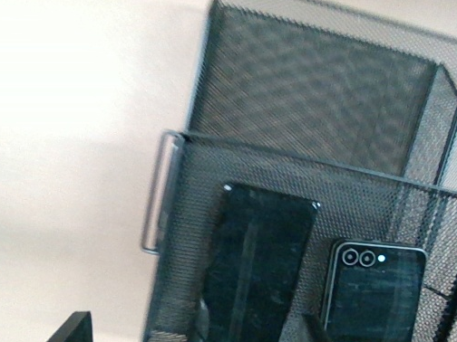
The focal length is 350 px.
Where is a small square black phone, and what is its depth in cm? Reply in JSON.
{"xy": [374, 293], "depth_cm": 25.7}
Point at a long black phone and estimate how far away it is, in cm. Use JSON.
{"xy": [249, 282], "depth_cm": 25.9}
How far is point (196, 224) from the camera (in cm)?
25.4
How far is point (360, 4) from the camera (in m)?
0.364
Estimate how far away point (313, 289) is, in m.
0.266
